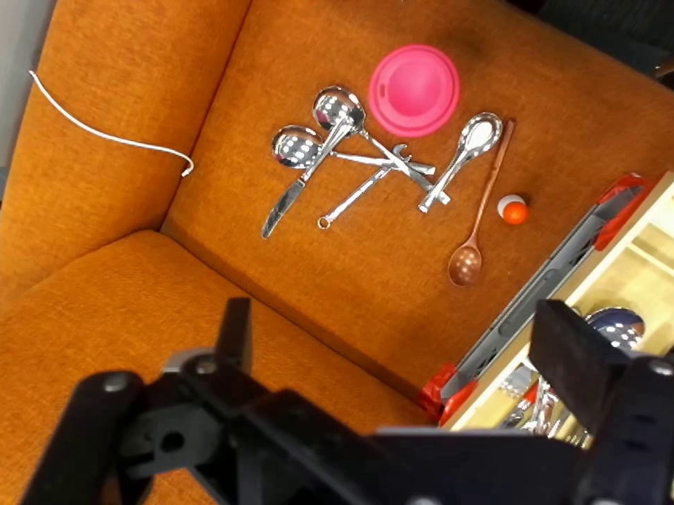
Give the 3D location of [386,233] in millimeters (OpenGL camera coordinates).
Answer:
(73, 29, -775)

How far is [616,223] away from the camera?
23.76 inches

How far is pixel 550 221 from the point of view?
724 millimetres

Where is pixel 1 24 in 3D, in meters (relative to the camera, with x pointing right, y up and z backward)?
(-0.479, 0.326, -0.704)

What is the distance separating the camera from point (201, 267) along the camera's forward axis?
34.25 inches

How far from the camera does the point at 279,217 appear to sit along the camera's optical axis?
0.806m

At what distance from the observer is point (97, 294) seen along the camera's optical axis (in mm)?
745

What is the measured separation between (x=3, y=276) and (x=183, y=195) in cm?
34.2

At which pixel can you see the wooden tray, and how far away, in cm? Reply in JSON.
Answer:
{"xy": [631, 233], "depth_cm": 56.1}

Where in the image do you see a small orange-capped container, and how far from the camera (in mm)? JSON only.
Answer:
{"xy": [513, 211], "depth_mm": 669}

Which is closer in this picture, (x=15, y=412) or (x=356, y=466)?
(x=356, y=466)

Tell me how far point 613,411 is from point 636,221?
1.759 ft

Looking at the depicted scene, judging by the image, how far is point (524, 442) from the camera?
97 mm

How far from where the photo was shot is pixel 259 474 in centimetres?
9.7

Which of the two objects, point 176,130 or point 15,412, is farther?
point 176,130

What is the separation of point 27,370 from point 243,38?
1.810 ft

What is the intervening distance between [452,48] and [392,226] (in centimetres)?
25.5

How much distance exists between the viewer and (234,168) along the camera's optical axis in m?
0.818

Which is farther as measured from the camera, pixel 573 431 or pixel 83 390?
pixel 573 431

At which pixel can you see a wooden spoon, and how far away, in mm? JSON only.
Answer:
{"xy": [465, 263], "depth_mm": 751}
